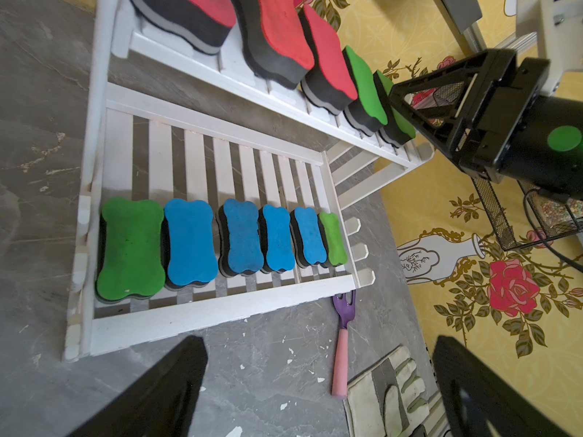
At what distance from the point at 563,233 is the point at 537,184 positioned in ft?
1.552

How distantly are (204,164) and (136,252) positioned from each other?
11.5 centimetres

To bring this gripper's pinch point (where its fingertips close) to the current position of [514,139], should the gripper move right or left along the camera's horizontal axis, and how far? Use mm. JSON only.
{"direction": "right", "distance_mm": 144}

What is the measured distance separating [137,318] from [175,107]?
0.631 ft

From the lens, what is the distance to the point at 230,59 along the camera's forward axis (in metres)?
0.131

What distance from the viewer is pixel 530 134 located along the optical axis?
145 mm

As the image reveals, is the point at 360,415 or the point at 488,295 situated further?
the point at 488,295

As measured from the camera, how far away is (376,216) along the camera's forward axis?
723mm

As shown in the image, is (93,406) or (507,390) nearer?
(507,390)

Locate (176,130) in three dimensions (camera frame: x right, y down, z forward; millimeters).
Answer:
(-120, -87, 269)

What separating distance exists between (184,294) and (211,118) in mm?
182

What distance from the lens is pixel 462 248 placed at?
65.5cm

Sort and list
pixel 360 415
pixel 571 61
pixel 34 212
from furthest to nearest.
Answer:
pixel 360 415 > pixel 34 212 > pixel 571 61

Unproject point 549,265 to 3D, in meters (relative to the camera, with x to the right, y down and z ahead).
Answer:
(0.603, 0.103, 0.512)

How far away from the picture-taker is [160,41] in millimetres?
111

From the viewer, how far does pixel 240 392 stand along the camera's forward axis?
13.38 inches

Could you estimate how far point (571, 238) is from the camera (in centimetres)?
48.3

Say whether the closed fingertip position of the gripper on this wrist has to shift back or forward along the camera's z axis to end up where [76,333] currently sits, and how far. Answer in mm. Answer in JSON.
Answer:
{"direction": "forward", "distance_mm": 48}

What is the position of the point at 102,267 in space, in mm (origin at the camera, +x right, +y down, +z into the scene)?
(-127, 31, 180)

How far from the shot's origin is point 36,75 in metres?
0.332

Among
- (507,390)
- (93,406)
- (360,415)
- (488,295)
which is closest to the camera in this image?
(507,390)

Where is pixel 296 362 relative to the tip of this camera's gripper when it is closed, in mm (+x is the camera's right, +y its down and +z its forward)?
(0, 171, 306)

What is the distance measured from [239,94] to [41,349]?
0.970 ft

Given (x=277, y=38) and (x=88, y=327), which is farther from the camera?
(x=88, y=327)

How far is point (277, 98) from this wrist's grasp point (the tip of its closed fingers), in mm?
132

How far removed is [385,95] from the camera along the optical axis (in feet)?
0.714

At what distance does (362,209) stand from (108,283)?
2.002ft
